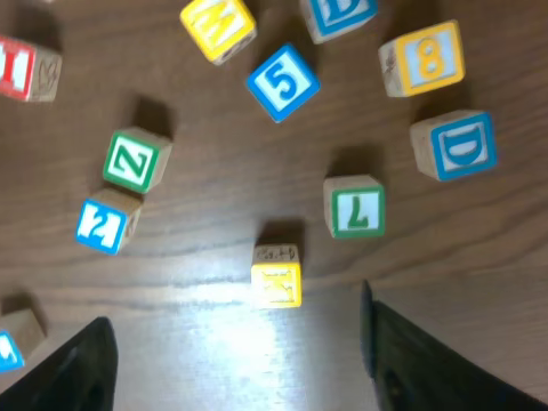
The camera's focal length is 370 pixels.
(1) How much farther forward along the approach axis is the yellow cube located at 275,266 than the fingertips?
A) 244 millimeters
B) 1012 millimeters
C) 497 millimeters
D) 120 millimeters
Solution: D
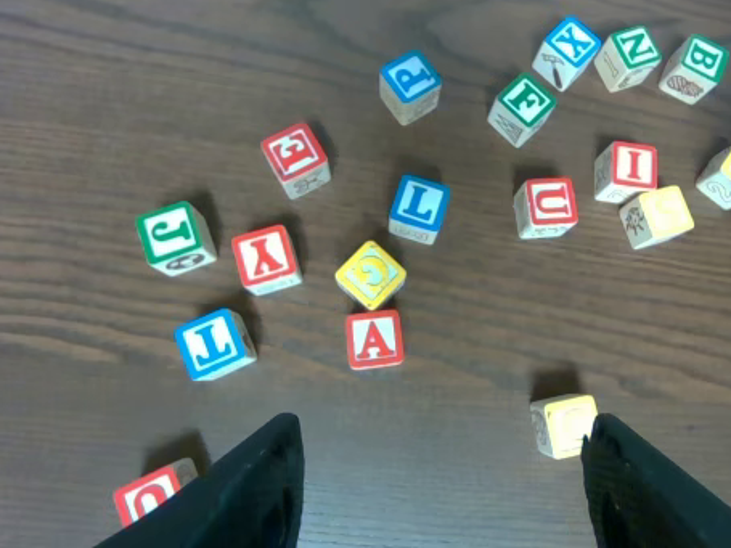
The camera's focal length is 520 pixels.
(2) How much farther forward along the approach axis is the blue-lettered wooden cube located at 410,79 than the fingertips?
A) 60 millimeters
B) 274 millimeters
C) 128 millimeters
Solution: B
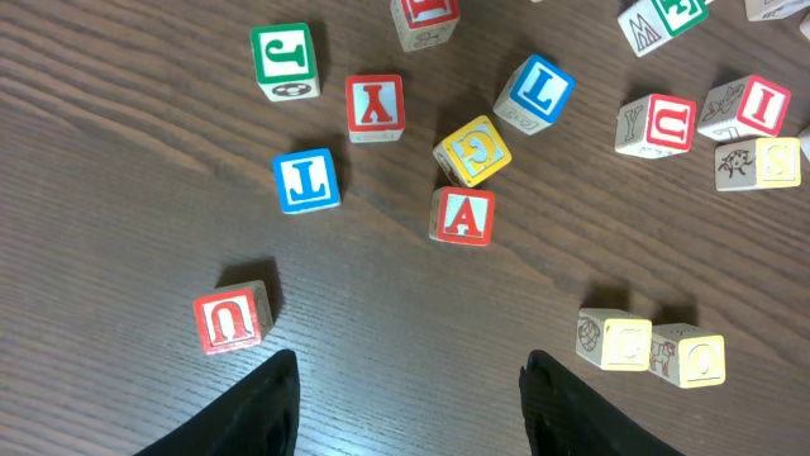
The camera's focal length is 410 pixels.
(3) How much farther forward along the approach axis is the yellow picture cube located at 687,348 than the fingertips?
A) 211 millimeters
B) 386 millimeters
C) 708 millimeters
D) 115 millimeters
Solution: D
